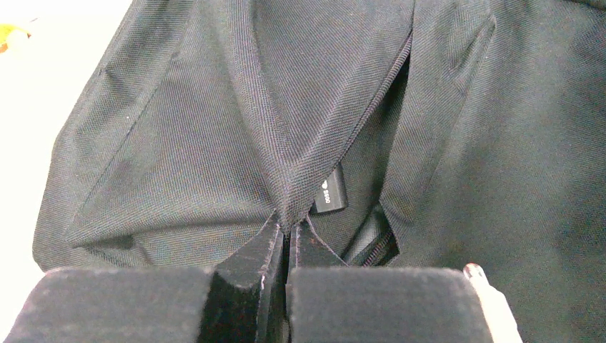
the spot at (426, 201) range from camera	18.5 centimetres
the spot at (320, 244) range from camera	9.6 centimetres
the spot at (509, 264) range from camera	19.3 centimetres
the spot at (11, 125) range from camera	31.5 centimetres
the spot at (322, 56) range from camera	17.5 centimetres
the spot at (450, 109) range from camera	18.6 centimetres
